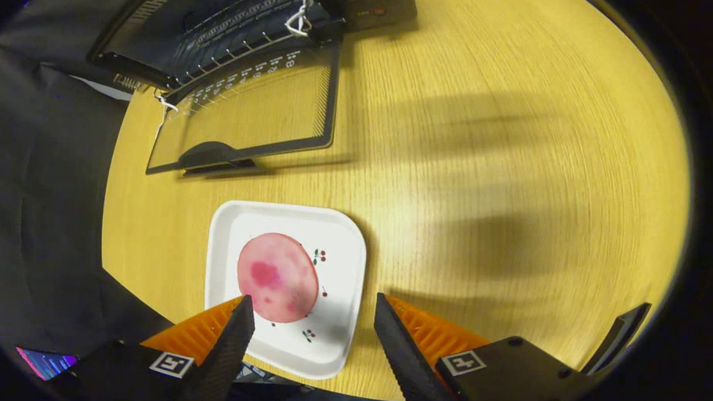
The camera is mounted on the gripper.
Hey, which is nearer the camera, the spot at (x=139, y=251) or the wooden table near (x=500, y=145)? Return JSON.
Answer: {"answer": "wooden table near (x=500, y=145)"}
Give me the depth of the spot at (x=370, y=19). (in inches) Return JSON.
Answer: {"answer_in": 7.7}
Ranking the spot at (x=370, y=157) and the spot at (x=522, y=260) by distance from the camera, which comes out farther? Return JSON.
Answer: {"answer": "spot at (x=370, y=157)"}
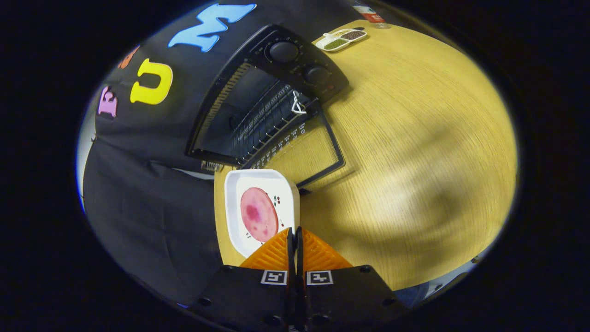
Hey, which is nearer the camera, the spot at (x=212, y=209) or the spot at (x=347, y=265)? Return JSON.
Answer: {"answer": "spot at (x=347, y=265)"}
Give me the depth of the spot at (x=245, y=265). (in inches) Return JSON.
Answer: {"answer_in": 2.8}
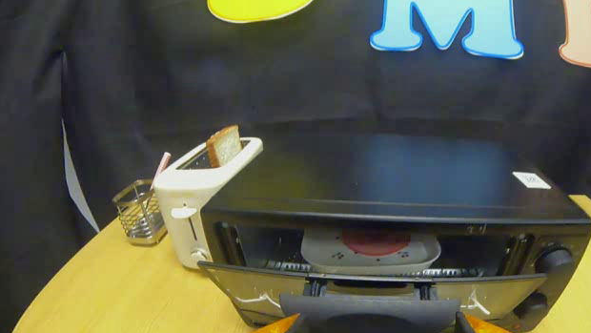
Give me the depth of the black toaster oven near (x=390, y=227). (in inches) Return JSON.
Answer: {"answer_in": 8.1}
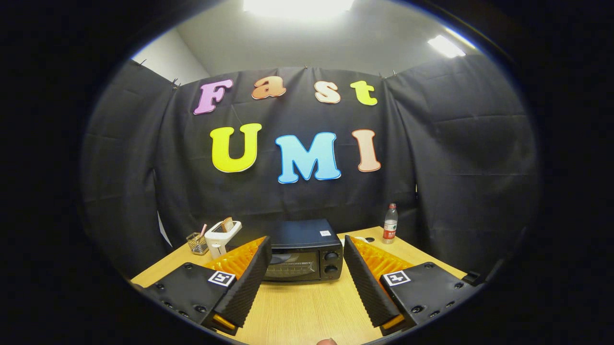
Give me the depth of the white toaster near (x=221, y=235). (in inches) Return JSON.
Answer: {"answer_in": 17.9}
